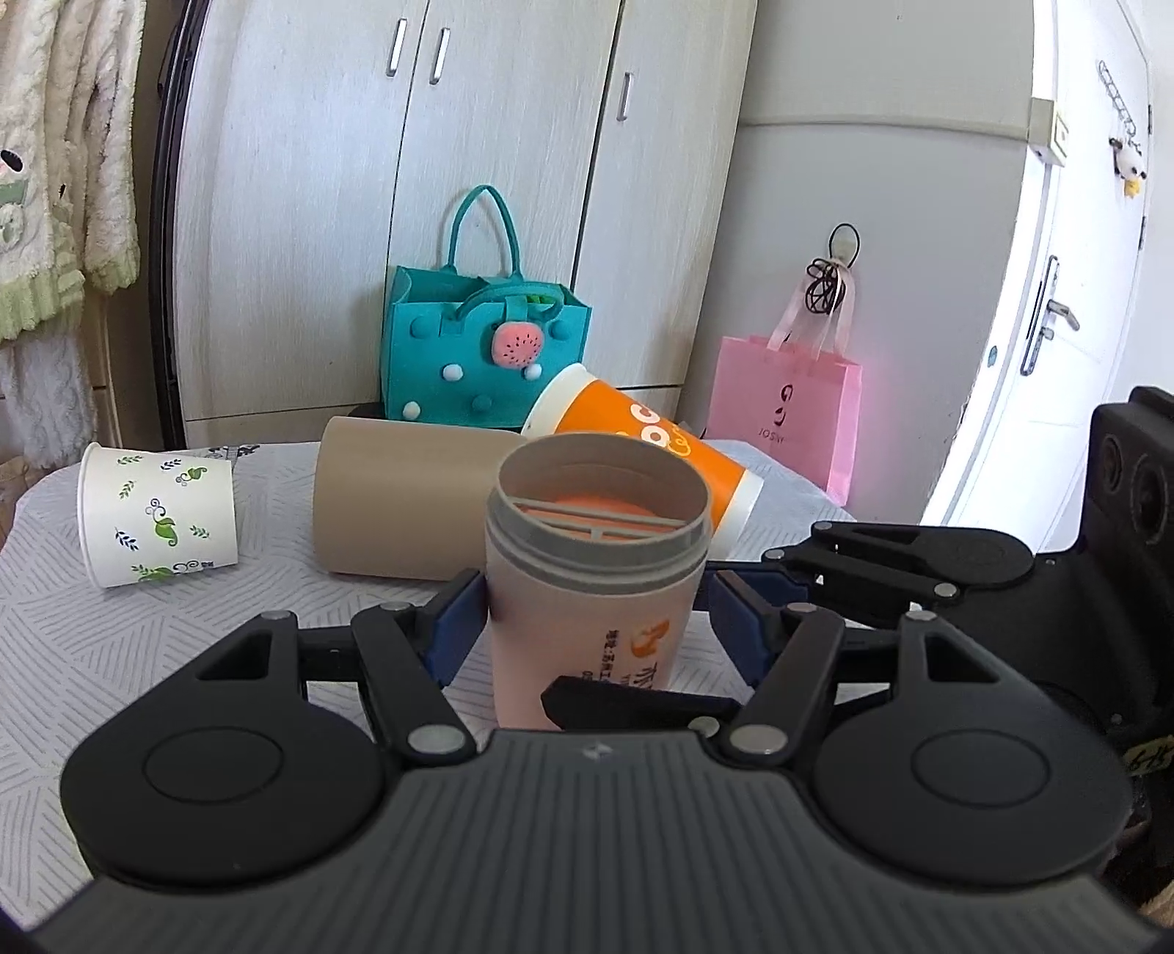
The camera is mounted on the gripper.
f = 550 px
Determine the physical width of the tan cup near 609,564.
5.3 centimeters
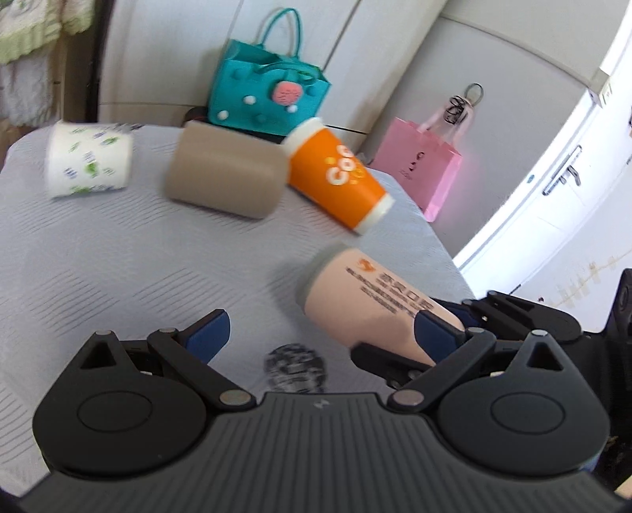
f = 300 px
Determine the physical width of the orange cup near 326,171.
7.0 centimeters
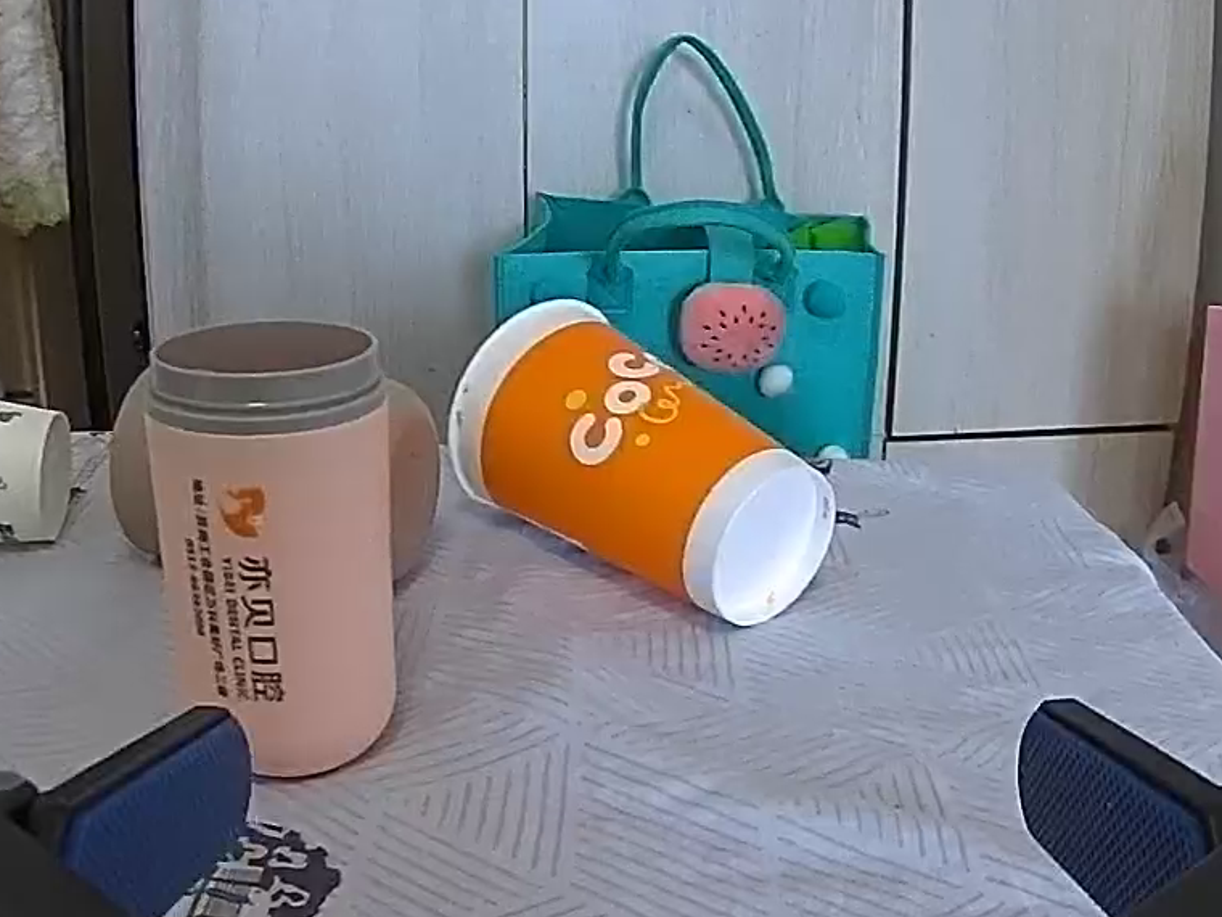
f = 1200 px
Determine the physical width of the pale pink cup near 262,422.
5.8 centimeters
